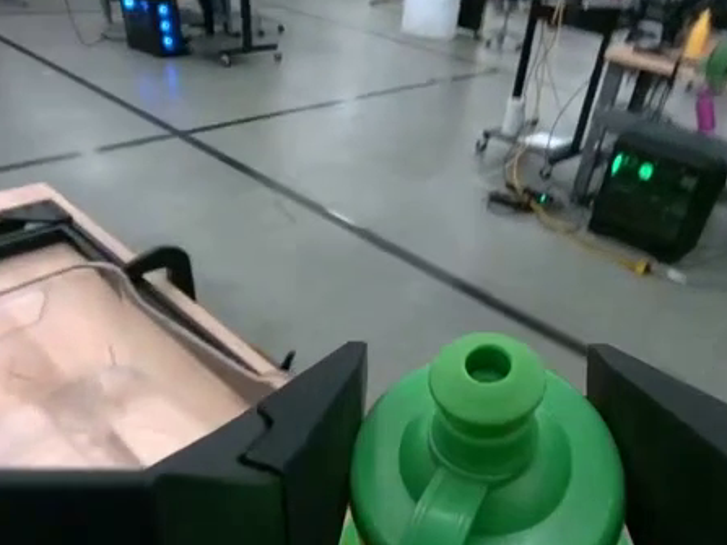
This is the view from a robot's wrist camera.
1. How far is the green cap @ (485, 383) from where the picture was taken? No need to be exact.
Around 8 cm
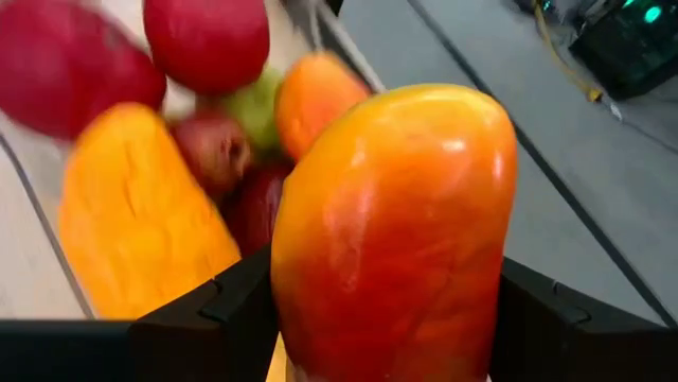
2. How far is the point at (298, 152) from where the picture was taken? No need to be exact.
Around 17 cm
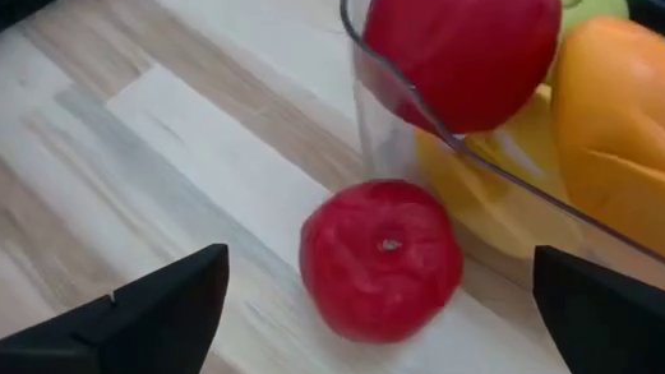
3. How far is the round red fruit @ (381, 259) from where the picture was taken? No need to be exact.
Around 15 cm
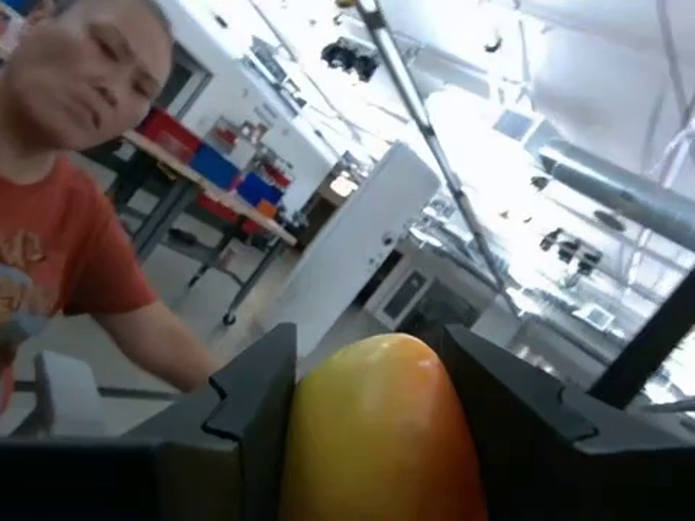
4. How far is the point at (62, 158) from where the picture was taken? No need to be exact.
Around 62 cm
